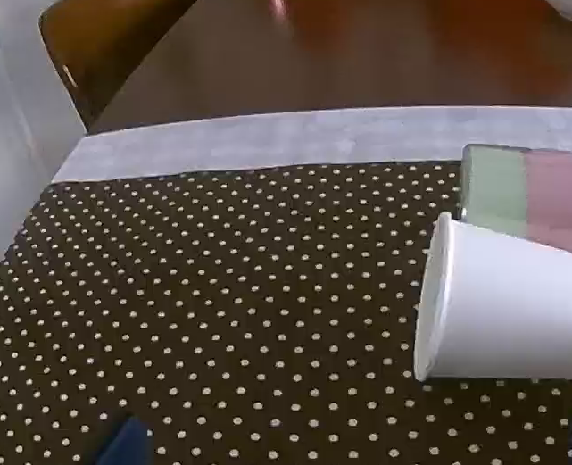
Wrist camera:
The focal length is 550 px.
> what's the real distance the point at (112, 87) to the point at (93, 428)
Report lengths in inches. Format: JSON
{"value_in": 21.3}
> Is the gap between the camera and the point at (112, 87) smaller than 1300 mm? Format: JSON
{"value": true}
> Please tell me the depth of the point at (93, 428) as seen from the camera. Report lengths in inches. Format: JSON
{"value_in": 9.6}
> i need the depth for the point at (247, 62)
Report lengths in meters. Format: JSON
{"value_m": 0.553}
